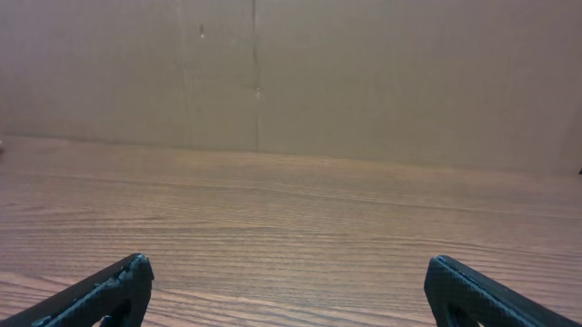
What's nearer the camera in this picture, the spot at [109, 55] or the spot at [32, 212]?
the spot at [32, 212]
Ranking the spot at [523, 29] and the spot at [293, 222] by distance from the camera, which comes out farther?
the spot at [523, 29]
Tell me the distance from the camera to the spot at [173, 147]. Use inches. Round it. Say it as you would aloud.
twenty-six inches
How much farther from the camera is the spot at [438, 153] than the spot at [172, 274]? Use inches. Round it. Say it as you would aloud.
eleven inches
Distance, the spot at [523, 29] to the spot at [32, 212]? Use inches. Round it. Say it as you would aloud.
thirty-three inches
